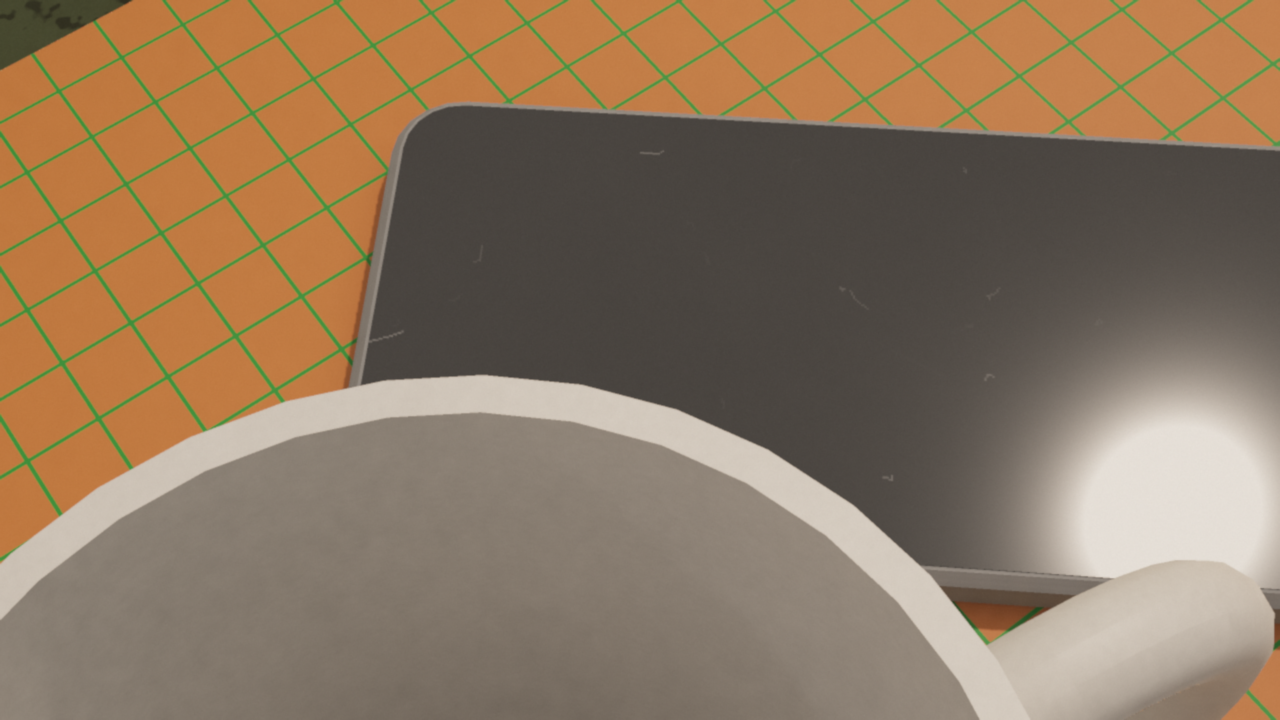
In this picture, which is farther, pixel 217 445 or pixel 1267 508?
pixel 1267 508

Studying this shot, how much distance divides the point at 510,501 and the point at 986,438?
106 mm

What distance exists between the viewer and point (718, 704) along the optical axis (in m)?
0.164

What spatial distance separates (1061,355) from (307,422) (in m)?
0.136

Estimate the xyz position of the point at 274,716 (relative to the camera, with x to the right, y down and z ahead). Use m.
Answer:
(-0.035, 0.034, 0.160)

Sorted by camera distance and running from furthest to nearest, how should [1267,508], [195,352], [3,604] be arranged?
1. [195,352]
2. [1267,508]
3. [3,604]

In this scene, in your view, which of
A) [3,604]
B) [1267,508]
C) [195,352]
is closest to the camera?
[3,604]

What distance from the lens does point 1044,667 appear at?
12.5 cm

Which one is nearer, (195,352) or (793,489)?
(793,489)

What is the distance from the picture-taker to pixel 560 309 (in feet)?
0.771

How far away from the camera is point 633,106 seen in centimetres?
26.2

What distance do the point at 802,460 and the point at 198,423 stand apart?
0.084 metres

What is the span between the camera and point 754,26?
26.9cm

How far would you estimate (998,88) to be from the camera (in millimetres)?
263

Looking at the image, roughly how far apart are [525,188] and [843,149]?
0.047 metres

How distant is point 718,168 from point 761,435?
0.143 feet

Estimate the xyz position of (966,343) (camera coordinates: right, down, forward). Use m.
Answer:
(0.045, -0.002, 0.232)

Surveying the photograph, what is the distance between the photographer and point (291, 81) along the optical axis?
26.5cm

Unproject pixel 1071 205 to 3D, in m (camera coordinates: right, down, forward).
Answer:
(0.062, -0.022, 0.242)

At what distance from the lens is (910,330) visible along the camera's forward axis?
0.233m

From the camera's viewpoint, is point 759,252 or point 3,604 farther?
point 759,252

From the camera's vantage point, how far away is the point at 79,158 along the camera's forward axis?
259 millimetres

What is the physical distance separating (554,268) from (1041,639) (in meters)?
0.124
